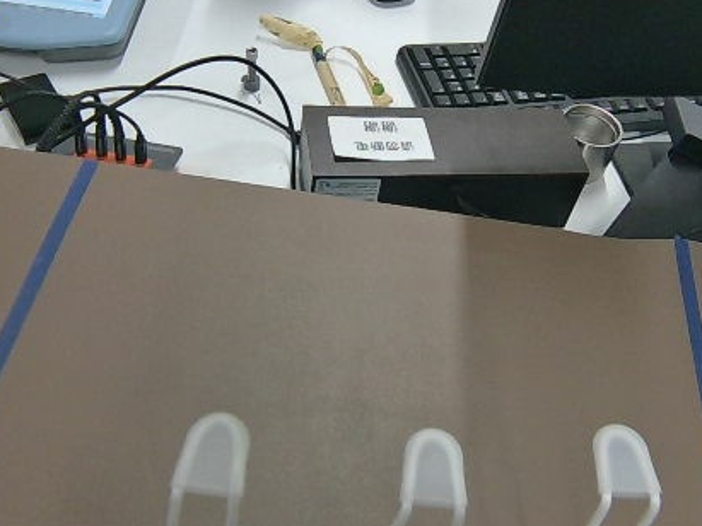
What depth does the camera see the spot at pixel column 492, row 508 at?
Somewhere near 407mm.
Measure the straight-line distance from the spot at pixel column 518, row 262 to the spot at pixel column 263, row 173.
Looks like 260mm.
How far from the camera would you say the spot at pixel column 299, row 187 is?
Roughly 671mm from the viewpoint.
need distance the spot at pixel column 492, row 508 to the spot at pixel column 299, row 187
346mm
